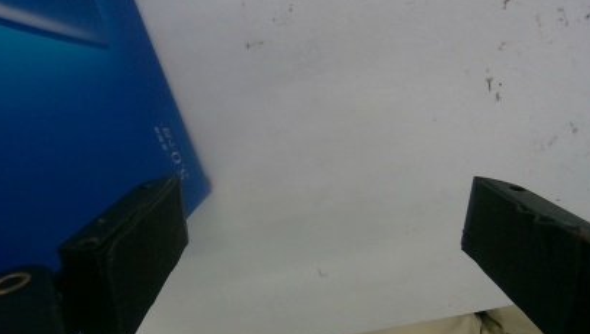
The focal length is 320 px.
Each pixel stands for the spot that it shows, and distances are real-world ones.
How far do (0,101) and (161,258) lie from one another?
6.6 cm

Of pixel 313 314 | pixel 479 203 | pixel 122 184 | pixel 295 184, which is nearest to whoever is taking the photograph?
pixel 479 203

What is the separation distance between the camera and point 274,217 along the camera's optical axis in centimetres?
21.7

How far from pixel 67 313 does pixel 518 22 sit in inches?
9.15

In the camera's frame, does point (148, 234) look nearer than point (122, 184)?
Yes

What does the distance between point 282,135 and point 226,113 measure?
38 mm

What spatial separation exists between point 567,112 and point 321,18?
6.19 inches

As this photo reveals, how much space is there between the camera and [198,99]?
197 millimetres

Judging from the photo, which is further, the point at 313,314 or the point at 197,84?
the point at 313,314

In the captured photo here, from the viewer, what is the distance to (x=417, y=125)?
194mm

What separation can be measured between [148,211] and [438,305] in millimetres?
230

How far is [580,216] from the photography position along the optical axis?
0.21 meters

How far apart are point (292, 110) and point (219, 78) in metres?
0.05

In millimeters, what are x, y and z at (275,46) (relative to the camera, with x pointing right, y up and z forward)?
(-12, 71, 186)

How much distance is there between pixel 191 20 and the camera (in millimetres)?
184

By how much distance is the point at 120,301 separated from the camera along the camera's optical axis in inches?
2.50

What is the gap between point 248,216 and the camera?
218 mm

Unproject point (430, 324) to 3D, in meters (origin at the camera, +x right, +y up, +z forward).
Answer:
(0.102, -0.119, 0.236)

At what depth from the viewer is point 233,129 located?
0.659 feet

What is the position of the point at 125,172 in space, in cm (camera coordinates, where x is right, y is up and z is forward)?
(-7.0, -0.2, 12.9)

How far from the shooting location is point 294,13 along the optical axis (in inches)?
7.09

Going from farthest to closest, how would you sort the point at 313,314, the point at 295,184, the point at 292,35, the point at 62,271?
the point at 313,314
the point at 295,184
the point at 292,35
the point at 62,271

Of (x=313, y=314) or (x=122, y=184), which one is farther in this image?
(x=313, y=314)
